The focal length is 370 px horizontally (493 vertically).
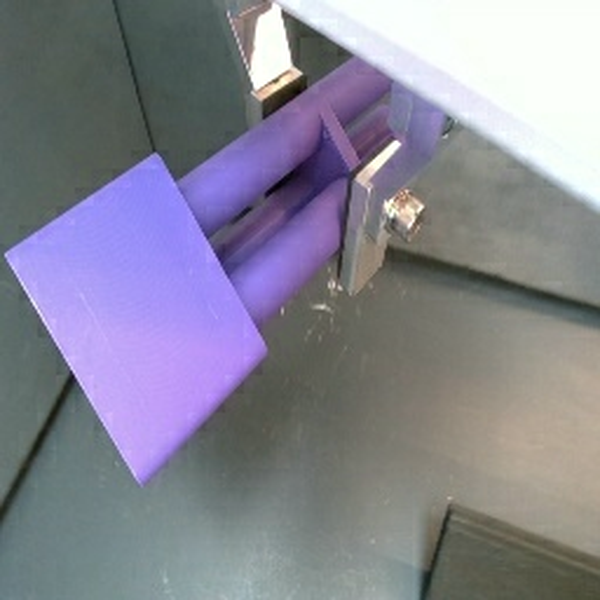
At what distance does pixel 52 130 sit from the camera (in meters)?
0.216

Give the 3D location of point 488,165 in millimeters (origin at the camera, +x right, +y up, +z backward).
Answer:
(119, 63, -222)

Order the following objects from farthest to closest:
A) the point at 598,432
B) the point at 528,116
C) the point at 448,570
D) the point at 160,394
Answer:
the point at 598,432
the point at 448,570
the point at 160,394
the point at 528,116

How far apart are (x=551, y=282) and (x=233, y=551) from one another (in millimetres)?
219

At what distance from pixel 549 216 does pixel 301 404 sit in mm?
172

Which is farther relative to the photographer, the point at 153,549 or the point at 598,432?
the point at 598,432

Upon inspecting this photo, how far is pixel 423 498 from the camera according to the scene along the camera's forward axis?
18.7 cm

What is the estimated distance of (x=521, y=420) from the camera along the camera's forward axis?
0.203 meters

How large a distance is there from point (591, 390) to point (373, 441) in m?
0.130

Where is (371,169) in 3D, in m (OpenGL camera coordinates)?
(0.025, 0.032, -0.118)

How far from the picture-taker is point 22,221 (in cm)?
20.0

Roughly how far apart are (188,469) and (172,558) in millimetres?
32

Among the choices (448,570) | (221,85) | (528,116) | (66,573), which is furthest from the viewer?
(221,85)

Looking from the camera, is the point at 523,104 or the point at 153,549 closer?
the point at 523,104

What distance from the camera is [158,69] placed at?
0.257 meters

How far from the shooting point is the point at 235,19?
0.413 feet

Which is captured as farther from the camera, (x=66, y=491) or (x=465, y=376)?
(x=465, y=376)

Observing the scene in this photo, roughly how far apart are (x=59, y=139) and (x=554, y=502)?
314 millimetres

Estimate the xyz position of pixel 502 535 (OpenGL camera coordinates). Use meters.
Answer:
(0.085, -0.071, -0.147)

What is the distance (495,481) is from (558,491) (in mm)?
32

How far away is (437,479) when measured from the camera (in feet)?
0.626

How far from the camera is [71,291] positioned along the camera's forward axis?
95 mm

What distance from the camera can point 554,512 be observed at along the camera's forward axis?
0.184 meters
